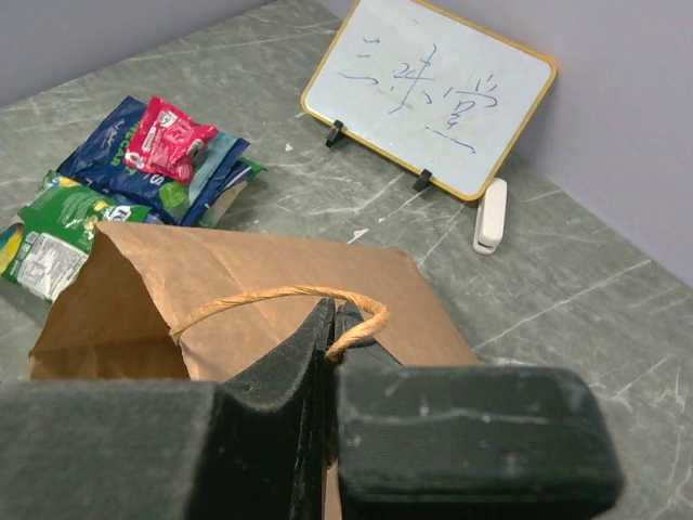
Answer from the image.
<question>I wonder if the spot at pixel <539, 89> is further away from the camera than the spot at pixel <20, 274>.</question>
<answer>yes</answer>
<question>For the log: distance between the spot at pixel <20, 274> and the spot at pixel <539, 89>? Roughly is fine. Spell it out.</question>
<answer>sixty-five centimetres</answer>
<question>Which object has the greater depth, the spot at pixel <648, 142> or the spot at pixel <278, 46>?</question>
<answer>the spot at pixel <278, 46></answer>
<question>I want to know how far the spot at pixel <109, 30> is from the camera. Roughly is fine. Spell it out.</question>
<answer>sixty-eight centimetres</answer>
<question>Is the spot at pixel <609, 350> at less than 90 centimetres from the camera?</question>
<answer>yes</answer>
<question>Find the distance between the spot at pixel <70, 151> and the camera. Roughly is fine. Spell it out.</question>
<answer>sixty centimetres</answer>
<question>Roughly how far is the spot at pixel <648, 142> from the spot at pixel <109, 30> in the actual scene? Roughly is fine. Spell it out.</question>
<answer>eighty centimetres</answer>
